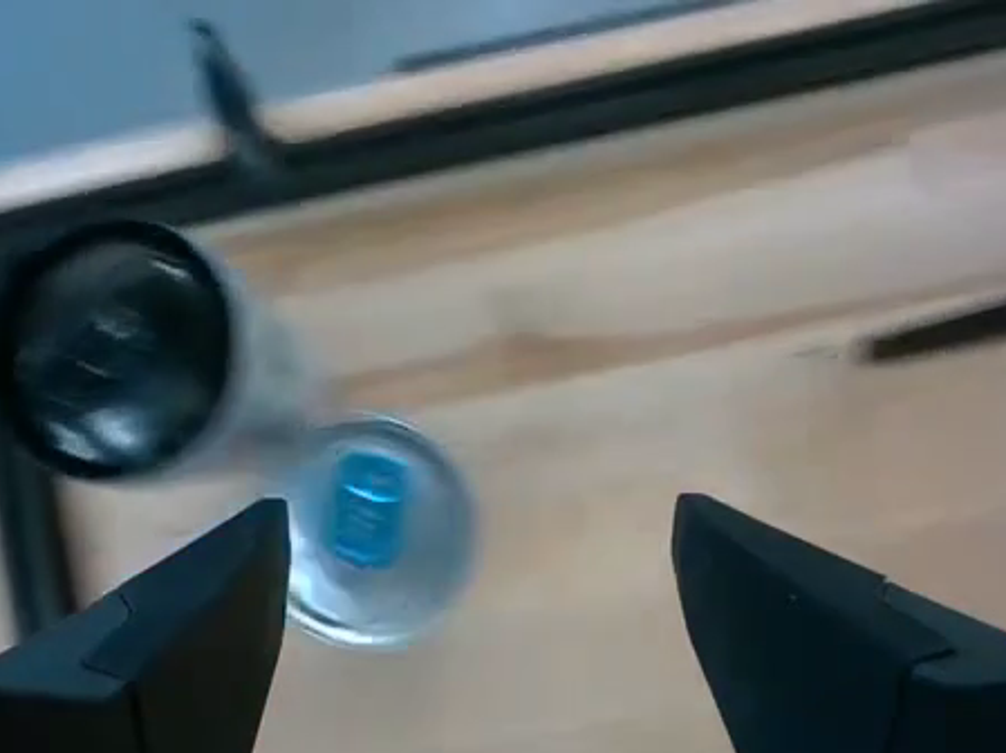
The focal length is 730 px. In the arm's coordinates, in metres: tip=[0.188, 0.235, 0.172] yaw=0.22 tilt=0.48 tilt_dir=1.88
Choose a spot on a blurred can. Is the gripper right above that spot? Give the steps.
Blurred can: at (370, 527)
Where the gripper would land: (461, 518)
Error right in the image ≈ -0.023 m
Error up in the image ≈ 0.000 m
Image right, in the arm's axes = (cos(yaw), sin(yaw)) = (cos(0.22), sin(0.22)) = (0.976, 0.218)
Image up, in the arm's axes = (-sin(yaw), cos(yaw)) = (-0.218, 0.976)
Move = error right * image right + error up * image up = -0.023 * (0.976, 0.218) + 0.000 * (-0.218, 0.976) = (-0.022, -0.005) m
New position = tip + move = (0.188, 0.235) + (-0.022, -0.005) = (0.166, 0.230) m
Distance to move = sqrt((-0.022)^2 + (-0.005)^2) = 0.023 m
Lined up (within 0.02 m)? 0.023 >= 0.02, so no
